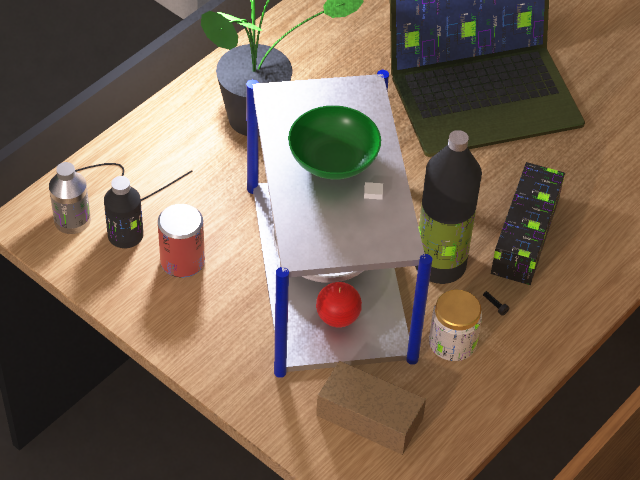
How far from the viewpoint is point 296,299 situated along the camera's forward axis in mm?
2613

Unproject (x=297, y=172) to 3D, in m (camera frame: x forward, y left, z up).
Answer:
(2.460, 0.035, 0.104)

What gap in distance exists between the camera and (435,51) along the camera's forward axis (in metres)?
2.945

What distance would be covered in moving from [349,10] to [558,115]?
1.420ft

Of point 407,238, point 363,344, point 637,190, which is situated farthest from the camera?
point 637,190

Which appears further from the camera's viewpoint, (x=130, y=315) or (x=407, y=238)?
(x=130, y=315)

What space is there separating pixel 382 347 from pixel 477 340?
0.152m

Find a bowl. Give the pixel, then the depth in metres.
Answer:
(334, 141), 2.497 metres

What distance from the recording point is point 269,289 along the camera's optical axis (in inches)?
103.31

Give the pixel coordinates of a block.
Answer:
(373,190)

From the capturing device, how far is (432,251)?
2603mm

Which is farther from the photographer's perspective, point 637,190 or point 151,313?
point 637,190

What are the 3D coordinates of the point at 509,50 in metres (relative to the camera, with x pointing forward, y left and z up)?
(2.989, -0.354, 0.354)

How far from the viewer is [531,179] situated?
107.04 inches

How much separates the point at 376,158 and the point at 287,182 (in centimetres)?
14.7

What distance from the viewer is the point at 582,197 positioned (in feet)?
9.156

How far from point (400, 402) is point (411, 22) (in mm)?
788

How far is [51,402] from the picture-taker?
10.655ft

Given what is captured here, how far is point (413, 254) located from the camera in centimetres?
236.5
